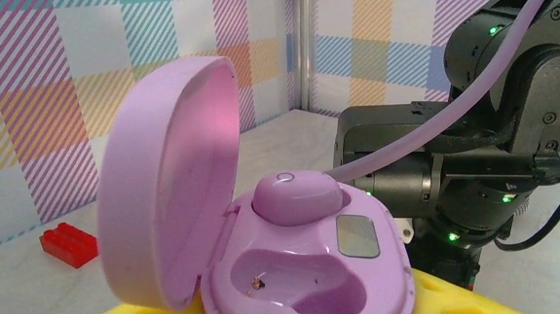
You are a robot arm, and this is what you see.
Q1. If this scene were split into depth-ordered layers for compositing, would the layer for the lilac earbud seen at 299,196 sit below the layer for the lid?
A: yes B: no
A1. A

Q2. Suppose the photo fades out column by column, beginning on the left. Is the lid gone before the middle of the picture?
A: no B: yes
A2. B

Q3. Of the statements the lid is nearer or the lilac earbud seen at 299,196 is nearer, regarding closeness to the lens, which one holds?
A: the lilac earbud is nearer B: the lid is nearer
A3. B

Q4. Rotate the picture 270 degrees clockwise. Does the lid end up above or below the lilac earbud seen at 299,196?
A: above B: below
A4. B

